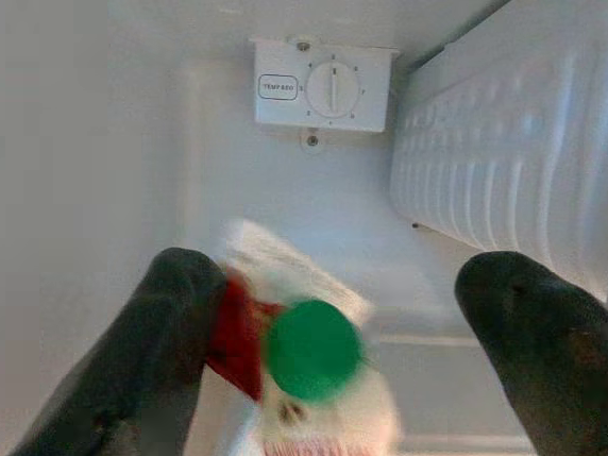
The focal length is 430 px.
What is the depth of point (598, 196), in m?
0.10
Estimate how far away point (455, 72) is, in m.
0.21
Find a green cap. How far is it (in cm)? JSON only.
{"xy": [313, 350], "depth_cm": 9.8}
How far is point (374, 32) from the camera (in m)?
0.24
